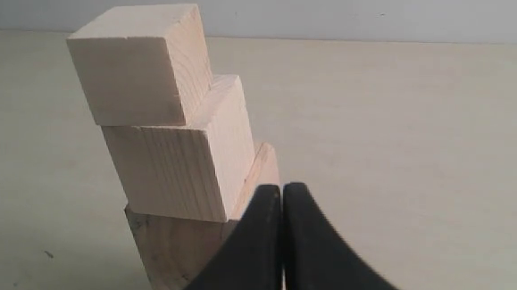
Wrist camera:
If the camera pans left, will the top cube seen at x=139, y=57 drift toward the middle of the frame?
Yes.

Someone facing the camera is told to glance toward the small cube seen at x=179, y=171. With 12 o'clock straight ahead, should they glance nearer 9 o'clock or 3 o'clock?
3 o'clock.

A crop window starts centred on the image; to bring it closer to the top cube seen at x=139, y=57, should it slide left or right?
Left.

